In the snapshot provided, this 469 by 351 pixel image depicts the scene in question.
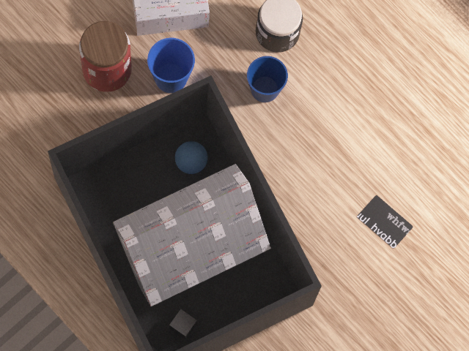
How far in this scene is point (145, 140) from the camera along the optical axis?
2922 mm

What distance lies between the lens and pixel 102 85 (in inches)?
114.62

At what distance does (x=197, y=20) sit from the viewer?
2.948 m

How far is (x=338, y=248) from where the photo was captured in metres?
2.889

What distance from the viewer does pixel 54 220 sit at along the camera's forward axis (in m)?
2.883

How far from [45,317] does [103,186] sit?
76.4cm

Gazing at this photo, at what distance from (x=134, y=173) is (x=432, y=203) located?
0.523m

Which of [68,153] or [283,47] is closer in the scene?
[68,153]

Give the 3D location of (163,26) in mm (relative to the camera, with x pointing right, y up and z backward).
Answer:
(-126, 264, -2952)

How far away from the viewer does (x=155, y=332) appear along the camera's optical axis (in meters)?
2.835

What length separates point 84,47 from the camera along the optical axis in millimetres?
2820

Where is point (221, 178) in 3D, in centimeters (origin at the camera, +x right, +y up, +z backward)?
(-2.1, -0.5, -267.0)

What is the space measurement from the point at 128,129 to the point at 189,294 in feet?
0.994

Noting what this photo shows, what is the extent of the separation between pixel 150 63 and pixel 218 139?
18.1cm

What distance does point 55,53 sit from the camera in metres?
2.964
